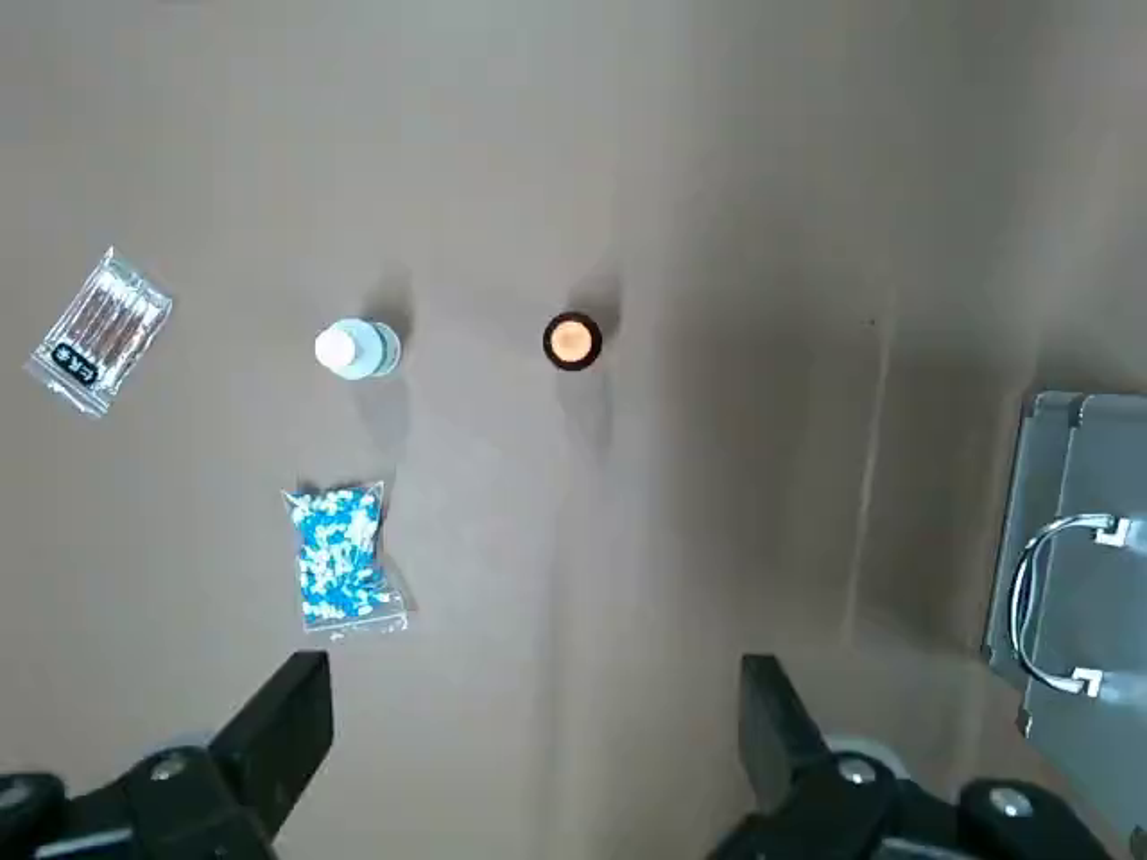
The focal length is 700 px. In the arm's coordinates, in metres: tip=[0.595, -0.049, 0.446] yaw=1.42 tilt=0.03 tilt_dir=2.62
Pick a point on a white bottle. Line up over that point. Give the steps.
White bottle: at (355, 348)
Where the gripper would land: (570, 446)
Error right in the image ≈ -0.156 m
Error up in the image ≈ 0.083 m
Image right, in the arm's axes = (cos(yaw), sin(yaw)) = (cos(1.42), sin(1.42)) = (0.150, 0.989)
Image up, in the arm's axes = (-sin(yaw), cos(yaw)) = (-0.989, 0.150)
Move = error right × image right + error up × image up = -0.156 × (0.150, 0.989) + 0.083 × (-0.989, 0.150) = (-0.105, -0.142) m
Goal = tip + move = (0.595, -0.049) + (-0.105, -0.142) = (0.490, -0.191) m
Distance to move = √((-0.105)² + (-0.142)²) = 0.177 m
Lined up to begin with (within 0.02 m)? 0.177 ≥ 0.02, so no
